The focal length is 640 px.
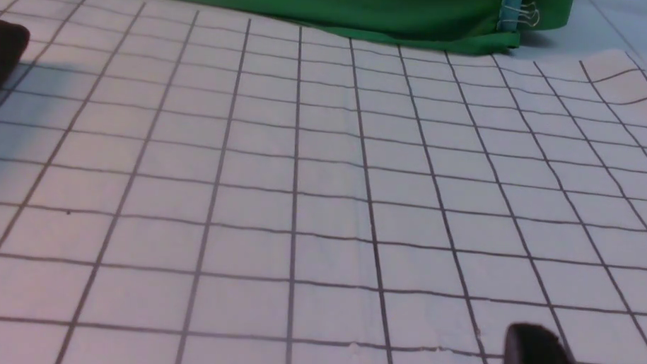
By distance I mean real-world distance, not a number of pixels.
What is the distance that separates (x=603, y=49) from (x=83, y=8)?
51.4cm

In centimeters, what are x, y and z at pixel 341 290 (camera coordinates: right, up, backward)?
(0.9, -5.7, -33.5)

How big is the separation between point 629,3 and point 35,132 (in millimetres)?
735

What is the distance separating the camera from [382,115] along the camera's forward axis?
0.494m

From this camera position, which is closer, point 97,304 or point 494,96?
point 97,304

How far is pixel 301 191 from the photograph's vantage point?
0.401 m

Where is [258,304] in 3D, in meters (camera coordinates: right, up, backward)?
(-0.032, -0.061, -0.321)

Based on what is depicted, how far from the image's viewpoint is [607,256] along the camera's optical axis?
1.269ft

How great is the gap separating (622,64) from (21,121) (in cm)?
51.5

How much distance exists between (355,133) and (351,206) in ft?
0.287

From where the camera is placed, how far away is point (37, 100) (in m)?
0.443

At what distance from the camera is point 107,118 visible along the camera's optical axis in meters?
0.438

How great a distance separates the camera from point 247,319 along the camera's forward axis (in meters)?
0.312

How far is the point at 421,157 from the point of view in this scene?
0.451 metres

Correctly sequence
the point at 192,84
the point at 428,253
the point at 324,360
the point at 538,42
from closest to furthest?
1. the point at 324,360
2. the point at 428,253
3. the point at 192,84
4. the point at 538,42

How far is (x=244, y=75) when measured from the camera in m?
0.513

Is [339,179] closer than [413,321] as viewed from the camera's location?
No

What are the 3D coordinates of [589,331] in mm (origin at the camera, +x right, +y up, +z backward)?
(142, -80, -332)

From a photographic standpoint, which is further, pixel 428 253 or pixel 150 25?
pixel 150 25

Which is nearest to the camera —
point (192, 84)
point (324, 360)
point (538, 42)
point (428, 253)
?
point (324, 360)

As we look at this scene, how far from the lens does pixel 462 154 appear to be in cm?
46.2

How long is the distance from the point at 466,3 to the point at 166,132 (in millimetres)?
332

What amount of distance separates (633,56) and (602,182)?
11.19 inches
